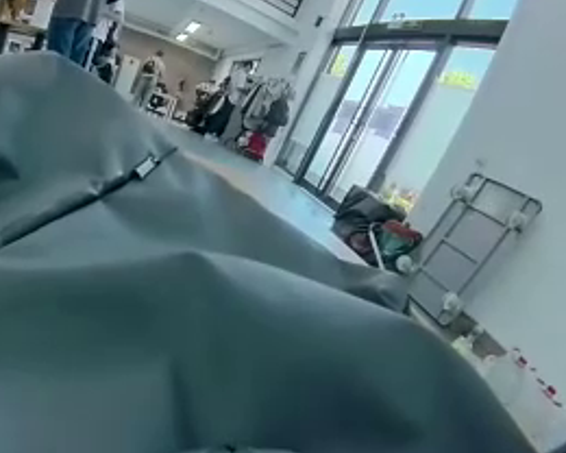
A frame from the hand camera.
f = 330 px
Input: Along the viewing direction, how far away is point (59, 295)?
Output: Depth: 0.12m.
Input: Which object lies further away from the lens, point (294, 103) or point (401, 164)?
Output: I'd go with point (294, 103).
Input: Determine whether the backpack at (79, 268) is positioned at a distance of less than 0.2m from the camera. Answer yes or no.
Output: Yes.
Input: Please tell me the depth of point (75, 3) as seen from the camera.
Output: Estimated at 1.89m.
Input: Tell me if point (105, 46) is beyond 5m from the camera. Answer yes or no.
Output: No.
Input: What's the depth to point (194, 186)?
Output: 0.23m from the camera.
Input: How far does the camera sit from point (429, 55)?
Output: Roughly 3.84m from the viewpoint.
